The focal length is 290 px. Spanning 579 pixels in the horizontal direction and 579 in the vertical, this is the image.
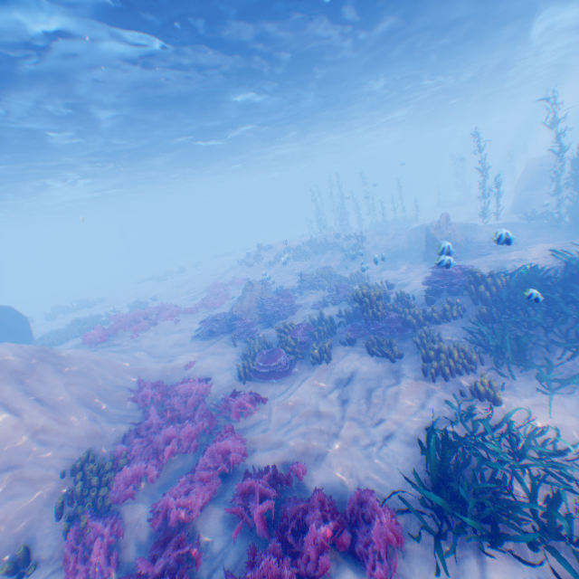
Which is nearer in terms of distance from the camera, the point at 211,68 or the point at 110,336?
the point at 211,68

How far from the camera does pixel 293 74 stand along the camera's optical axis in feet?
55.5

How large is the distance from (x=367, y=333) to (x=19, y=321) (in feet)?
68.5

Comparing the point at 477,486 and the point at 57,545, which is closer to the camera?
the point at 477,486

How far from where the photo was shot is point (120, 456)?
782 cm

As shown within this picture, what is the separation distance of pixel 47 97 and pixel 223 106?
949cm

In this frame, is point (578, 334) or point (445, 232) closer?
point (578, 334)

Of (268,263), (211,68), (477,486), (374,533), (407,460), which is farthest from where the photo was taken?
(268,263)

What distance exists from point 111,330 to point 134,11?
13.3 meters

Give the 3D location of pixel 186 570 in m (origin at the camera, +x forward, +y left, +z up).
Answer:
(4.73, 1.68, -4.59)

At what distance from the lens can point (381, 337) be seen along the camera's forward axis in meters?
10.7

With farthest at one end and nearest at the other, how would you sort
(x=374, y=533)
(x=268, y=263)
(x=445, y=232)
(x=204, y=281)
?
(x=204, y=281), (x=268, y=263), (x=445, y=232), (x=374, y=533)

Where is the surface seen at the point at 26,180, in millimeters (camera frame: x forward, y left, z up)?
(25312, 22979, 9532)

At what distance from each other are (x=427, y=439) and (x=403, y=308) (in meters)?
5.56

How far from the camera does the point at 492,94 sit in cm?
3494

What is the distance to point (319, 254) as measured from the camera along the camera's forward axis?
85.4 ft

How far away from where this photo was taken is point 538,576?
407cm

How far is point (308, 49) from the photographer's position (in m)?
14.5

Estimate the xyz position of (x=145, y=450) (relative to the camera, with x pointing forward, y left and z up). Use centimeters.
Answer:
(770, 384, -429)

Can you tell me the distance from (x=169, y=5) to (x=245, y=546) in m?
15.1

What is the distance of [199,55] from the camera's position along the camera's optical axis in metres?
12.8

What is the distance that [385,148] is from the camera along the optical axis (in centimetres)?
6531

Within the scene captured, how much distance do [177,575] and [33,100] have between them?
18732mm
